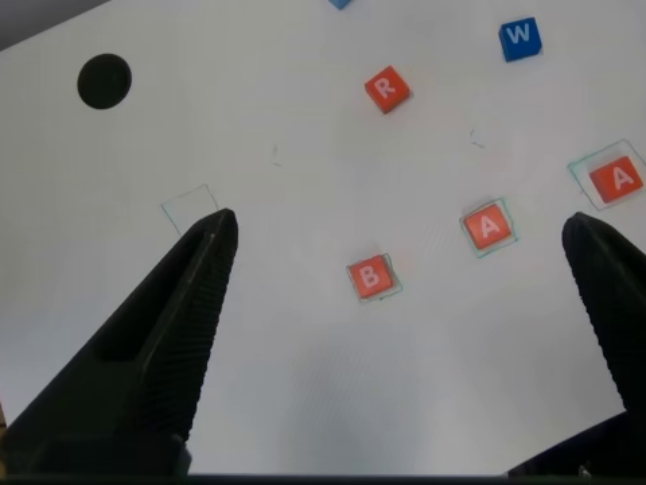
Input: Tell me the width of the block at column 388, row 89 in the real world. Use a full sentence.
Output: The block at column 388, row 89 is roughly 3.1 cm across.
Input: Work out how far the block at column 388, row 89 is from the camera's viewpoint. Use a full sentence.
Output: Seen from the camera, the block at column 388, row 89 lies at a depth of 39.1 cm.
